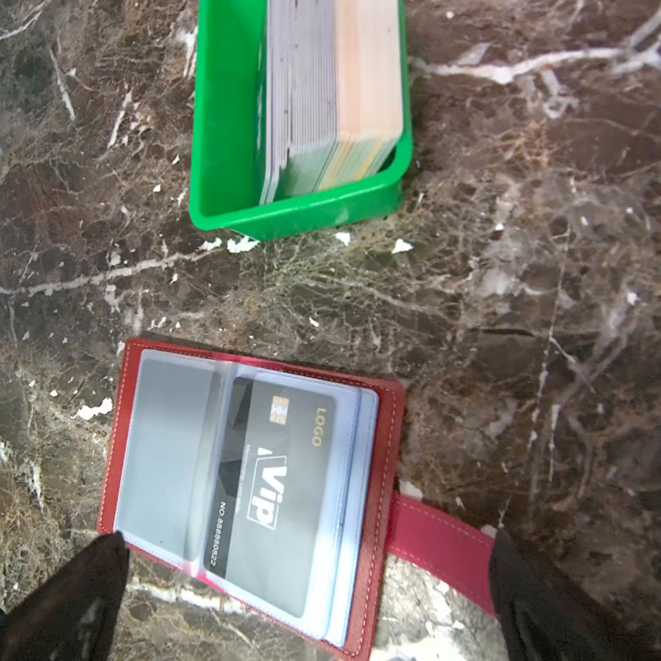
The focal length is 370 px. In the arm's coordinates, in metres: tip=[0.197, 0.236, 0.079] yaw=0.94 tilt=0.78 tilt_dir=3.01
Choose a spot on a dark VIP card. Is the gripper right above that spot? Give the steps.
Dark VIP card: at (281, 418)
Going straight down, the gripper lands at: (365, 508)
Gap right in the picture ≈ -0.036 m
Gap up in the picture ≈ 0.032 m
Picture right, in the arm's axes = (cos(yaw), sin(yaw)) = (cos(0.94), sin(0.94)) = (0.590, 0.808)
Picture up, in the arm's axes = (-sin(yaw), cos(yaw)) = (-0.808, 0.590)
Move = gap right · picture right + gap up · picture up = -0.036 · (0.590, 0.808) + 0.032 · (-0.808, 0.590) = (-0.047, -0.010) m
Goal = tip + move = (0.197, 0.236) + (-0.047, -0.010) = (0.150, 0.226) m
Length of the move = √((-0.047)² + (-0.010)²) = 0.048 m
Lined up (within 0.02 m)? 0.048 ≥ 0.02, so no
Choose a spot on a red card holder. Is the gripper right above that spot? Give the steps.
Red card holder: at (391, 391)
Going straight down, the gripper lands at: (365, 508)
Gap right in the picture ≈ 0.012 m
Gap up in the picture ≈ 0.042 m
Picture right, in the arm's axes = (cos(yaw), sin(yaw)) = (cos(0.94), sin(0.94)) = (0.590, 0.808)
Picture up, in the arm's axes = (-sin(yaw), cos(yaw)) = (-0.808, 0.590)
Move = gap right · picture right + gap up · picture up = 0.012 · (0.590, 0.808) + 0.042 · (-0.808, 0.590) = (-0.027, 0.034) m
Goal = tip + move = (0.197, 0.236) + (-0.027, 0.034) = (0.170, 0.270) m
Length of the move = √((-0.027)² + 0.034²) = 0.043 m
Lined up (within 0.02 m)? 0.043 ≥ 0.02, so no
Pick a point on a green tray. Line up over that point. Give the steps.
Green tray: at (226, 184)
Going straight down, the gripper lands at: (365, 508)
Gap right in the picture ≈ -0.056 m
Gap up in the picture ≈ 0.134 m
Picture right, in the arm's axes = (cos(yaw), sin(yaw)) = (cos(0.94), sin(0.94)) = (0.590, 0.808)
Picture up, in the arm's axes = (-sin(yaw), cos(yaw)) = (-0.808, 0.590)
Move = gap right · picture right + gap up · picture up = -0.056 · (0.590, 0.808) + 0.134 · (-0.808, 0.590) = (-0.141, 0.034) m
Goal = tip + move = (0.197, 0.236) + (-0.141, 0.034) = (0.056, 0.270) m
Length of the move = √((-0.141)² + 0.034²) = 0.145 m
Lined up already (within 0.02 m)? 0.145 ≥ 0.02, so no
